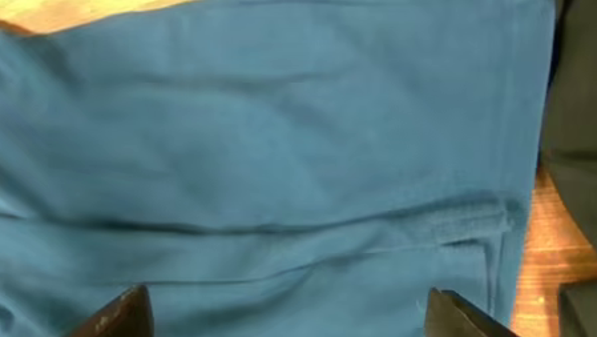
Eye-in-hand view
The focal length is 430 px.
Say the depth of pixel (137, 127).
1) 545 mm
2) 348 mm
2

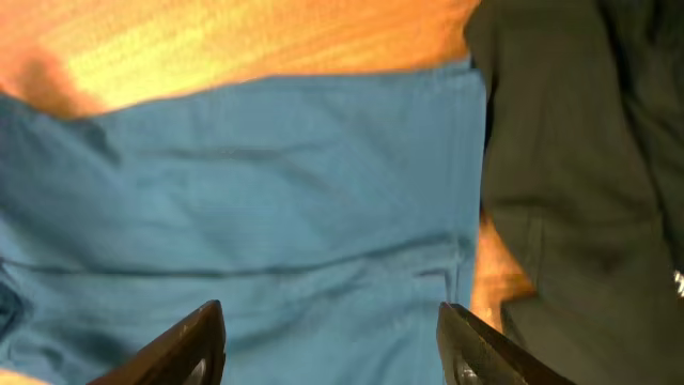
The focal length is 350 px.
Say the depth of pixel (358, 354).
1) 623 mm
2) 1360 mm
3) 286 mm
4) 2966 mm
3

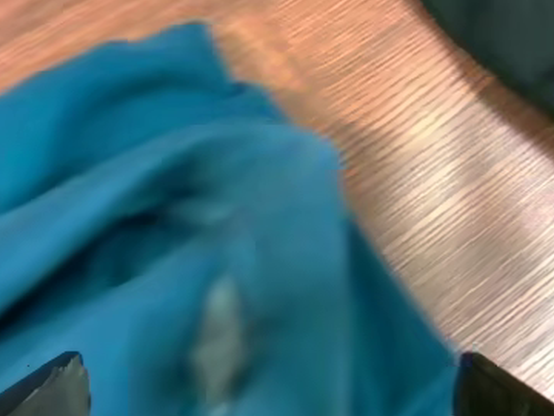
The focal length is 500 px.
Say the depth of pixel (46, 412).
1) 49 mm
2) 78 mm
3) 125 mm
2

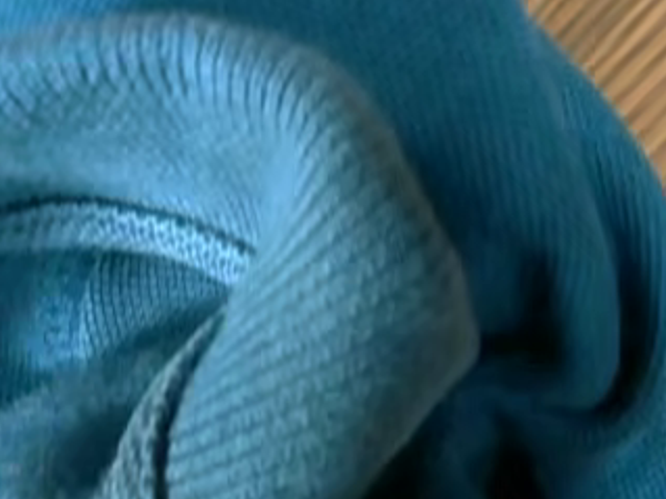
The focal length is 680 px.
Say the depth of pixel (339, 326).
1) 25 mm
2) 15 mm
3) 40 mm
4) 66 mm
4

